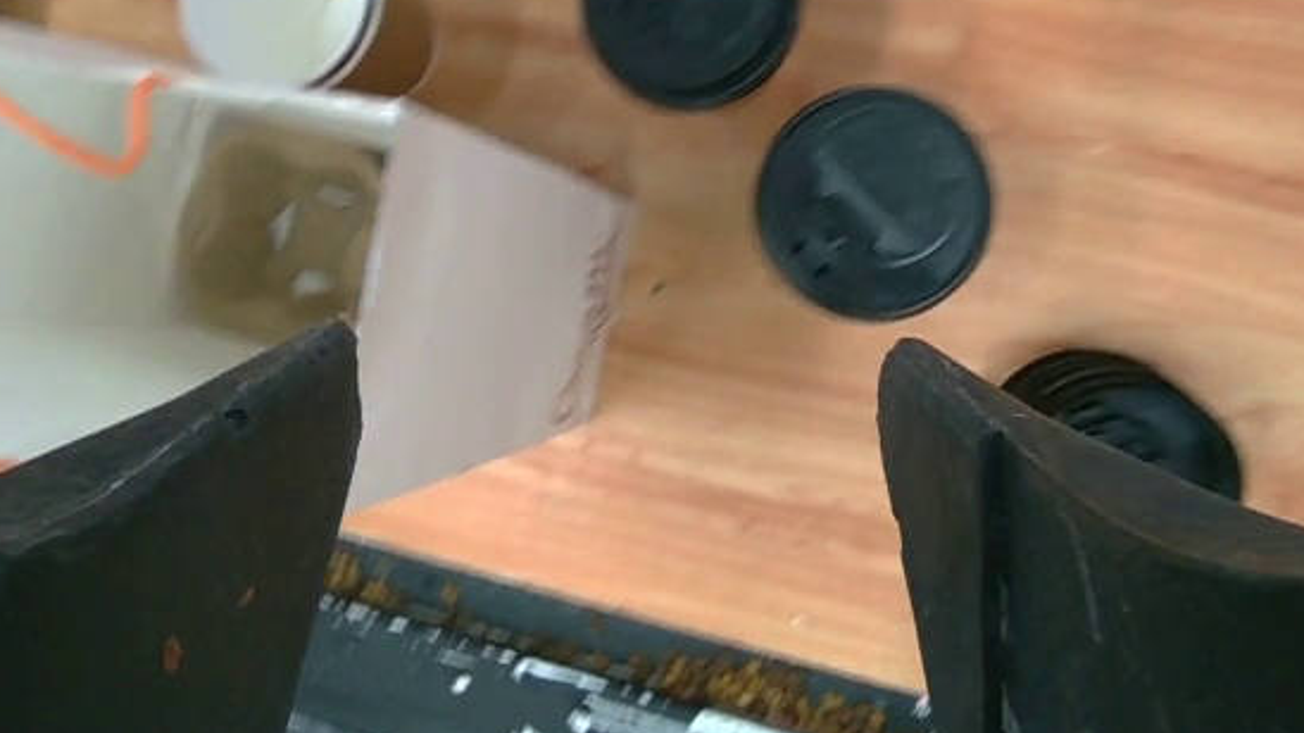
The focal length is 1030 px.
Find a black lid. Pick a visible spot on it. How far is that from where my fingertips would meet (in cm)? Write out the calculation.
Where the fingertips would meet: pixel (615, 349), depth ≈ 14.9 cm
Black lid: pixel (872, 184), depth ≈ 38.0 cm
Ahead = object depth − fingertip depth = 38.0 − 14.9 = 23.1 cm
Right of the fingertips ≈ 8.6 cm
Down from the fingertips ≈ -3.3 cm
Total distance = √(ahead² + right² + down²) = √(23.1² + 8.6² + (-3.3)²) = 24.9 cm
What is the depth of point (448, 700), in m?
0.504
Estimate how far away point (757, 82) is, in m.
0.403
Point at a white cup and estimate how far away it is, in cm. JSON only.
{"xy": [284, 5], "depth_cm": 43.8}
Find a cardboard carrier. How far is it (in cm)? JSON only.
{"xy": [298, 232], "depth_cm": 53.4}
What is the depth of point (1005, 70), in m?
0.468
